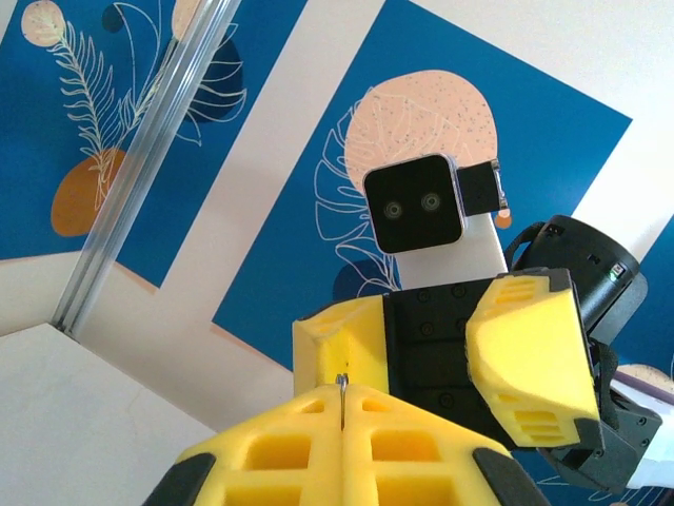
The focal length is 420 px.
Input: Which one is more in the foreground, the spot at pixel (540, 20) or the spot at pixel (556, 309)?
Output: spot at pixel (556, 309)
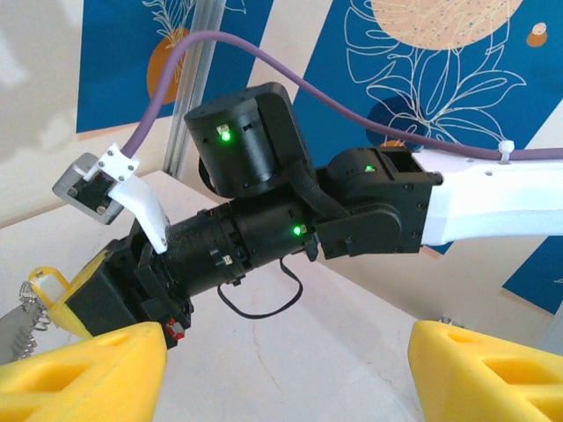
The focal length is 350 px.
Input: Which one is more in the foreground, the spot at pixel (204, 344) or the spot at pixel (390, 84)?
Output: spot at pixel (204, 344)
